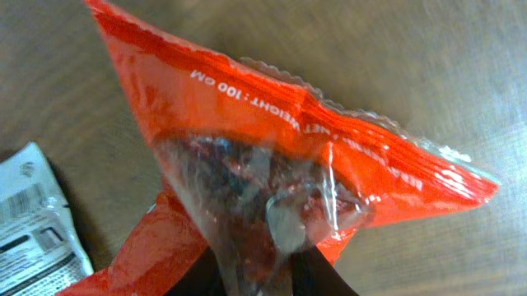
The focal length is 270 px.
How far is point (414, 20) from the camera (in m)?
0.08
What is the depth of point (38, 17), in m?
0.12
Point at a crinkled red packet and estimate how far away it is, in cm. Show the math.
Pixel: (207, 104)
Endpoints: (155, 153), (494, 180)
Size in the image = sqrt((494 - 155)**2 + (180 - 153)**2) = 340 px
Physical size ~ 12.3 cm
Distance from the camera = focal length * physical size / size in the image = 270 * 12.3 / 340 = 9.8 cm
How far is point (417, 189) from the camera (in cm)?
9.3
